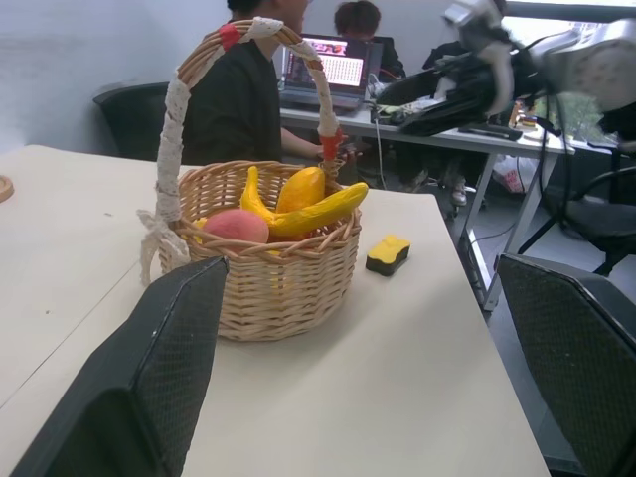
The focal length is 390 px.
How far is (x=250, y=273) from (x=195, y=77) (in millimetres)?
144

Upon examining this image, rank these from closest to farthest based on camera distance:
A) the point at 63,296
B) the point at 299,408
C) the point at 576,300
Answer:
the point at 576,300, the point at 299,408, the point at 63,296

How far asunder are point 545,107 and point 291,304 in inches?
13.32

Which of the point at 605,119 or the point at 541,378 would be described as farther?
the point at 605,119

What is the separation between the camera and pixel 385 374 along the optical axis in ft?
1.084

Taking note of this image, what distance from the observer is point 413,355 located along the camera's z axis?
1.164 feet

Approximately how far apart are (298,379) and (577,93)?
1.176ft

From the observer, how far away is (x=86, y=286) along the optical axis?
39.1 cm

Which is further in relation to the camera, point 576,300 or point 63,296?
point 63,296

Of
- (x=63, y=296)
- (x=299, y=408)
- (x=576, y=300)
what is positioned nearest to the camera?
(x=576, y=300)

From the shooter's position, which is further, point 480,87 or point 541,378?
point 480,87

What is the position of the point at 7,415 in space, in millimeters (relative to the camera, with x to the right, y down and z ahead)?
(-217, 123, 270)

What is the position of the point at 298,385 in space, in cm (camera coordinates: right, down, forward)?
(-1.5, 11.5, 30.9)

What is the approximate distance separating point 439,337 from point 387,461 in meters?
0.147

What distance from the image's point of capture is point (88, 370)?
5.9cm

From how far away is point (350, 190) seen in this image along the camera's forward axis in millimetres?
358

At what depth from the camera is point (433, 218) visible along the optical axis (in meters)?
0.623

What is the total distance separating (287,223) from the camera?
368 millimetres

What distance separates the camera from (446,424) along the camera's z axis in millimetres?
295

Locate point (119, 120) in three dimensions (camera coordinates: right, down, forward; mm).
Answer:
(-468, -282, 914)

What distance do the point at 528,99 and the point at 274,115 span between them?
701mm

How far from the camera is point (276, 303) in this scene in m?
0.321
